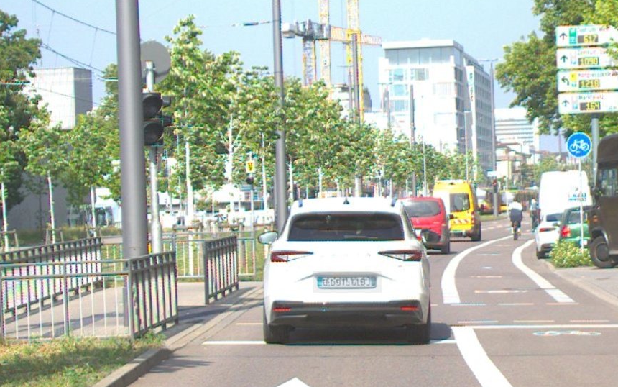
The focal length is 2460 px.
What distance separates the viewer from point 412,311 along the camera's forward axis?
84.5 ft

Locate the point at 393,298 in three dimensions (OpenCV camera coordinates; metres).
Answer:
(0.88, 1.08, 25.59)

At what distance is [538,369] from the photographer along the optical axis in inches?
885

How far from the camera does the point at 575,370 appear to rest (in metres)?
22.2

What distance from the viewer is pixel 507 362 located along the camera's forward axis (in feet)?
76.8

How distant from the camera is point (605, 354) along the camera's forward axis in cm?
2429

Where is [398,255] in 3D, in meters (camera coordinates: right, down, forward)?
(0.93, 0.64, 25.66)

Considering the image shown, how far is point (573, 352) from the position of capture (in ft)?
80.9

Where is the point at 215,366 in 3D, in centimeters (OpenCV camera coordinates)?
(-87, 161, 2316)

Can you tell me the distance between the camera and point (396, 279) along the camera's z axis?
2567cm

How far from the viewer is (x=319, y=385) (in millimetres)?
20571

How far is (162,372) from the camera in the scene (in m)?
22.2
